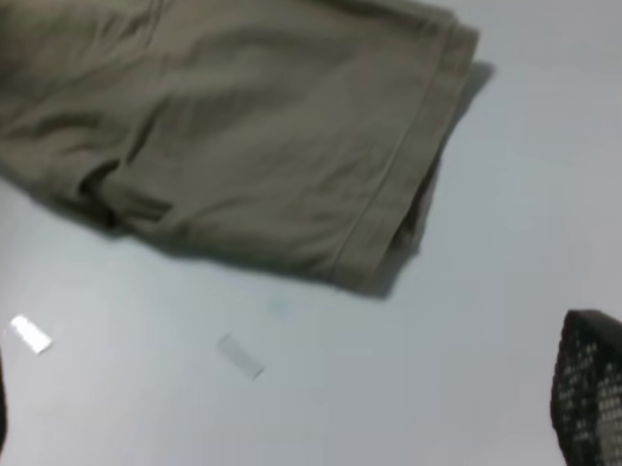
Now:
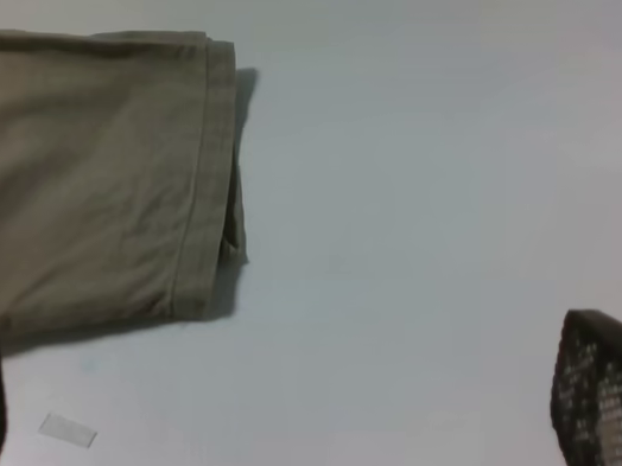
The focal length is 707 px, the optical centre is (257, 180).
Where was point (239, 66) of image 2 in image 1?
[477, 58]
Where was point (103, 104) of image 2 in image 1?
[329, 56]
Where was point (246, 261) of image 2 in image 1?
[417, 252]
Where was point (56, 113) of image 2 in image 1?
[284, 51]
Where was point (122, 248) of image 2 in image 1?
[304, 200]
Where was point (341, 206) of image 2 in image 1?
[533, 235]
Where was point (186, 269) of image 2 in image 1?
[357, 242]
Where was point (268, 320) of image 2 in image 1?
[419, 320]
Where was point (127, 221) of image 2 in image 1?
[316, 176]
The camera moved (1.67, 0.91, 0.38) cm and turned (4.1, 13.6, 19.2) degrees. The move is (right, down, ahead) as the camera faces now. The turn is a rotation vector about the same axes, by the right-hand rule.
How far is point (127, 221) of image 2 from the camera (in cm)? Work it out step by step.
Match in image 1: (316, 176)
Lens distortion: small
Without the rotation = (316, 176) rotated by (-4.1, -13.6, -19.2) degrees = (154, 235)
Disparity in x = 154 - 127 = 27 px
Pixels from centre = 154 - 257 = -103 px
Depth = (focal length * move right - pixels from centre * move ahead) / disparity = (707 * 1.67 - (-103) * 0.38) / 27 = (1180.69 - (-39.14)) / 27 = 1219.83 / 27 = 45.2 cm
